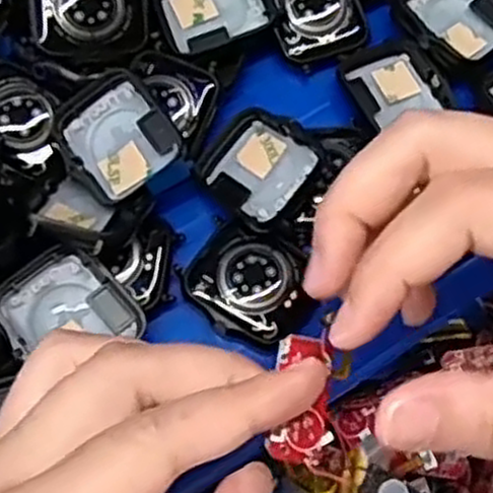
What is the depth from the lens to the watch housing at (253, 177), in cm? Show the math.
Edges: (299, 125), (229, 210)
Actual size across the line of sight ≈ 3.9 cm
Size in pixels = √((299 − 229)² + (210 − 125)²) = 110 px
Focal length ≈ 800 px
Depth = focal length × actual size ÷ size in pixels = 800 × 3.9 ÷ 110 = 28.4 cm
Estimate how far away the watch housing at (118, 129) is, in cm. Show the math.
Edges: (80, 90), (149, 180)
Actual size across the line of sight ≈ 3.9 cm
Size in pixels = √((149 − 80)² + (180 − 90)²) = 113 px
Depth = focal length × actual size ÷ size in pixels = 800 × 3.9 ÷ 113 = 27.6 cm
